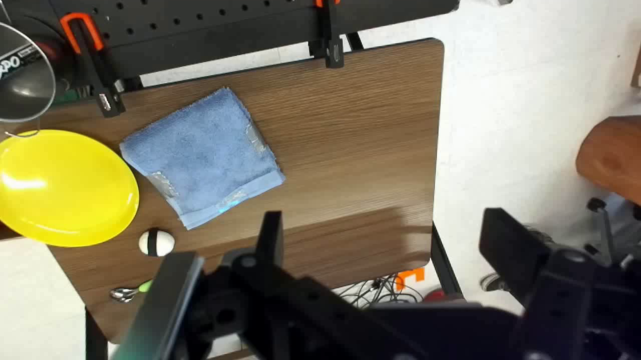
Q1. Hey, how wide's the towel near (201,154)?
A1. I'd estimate 6.3 inches.

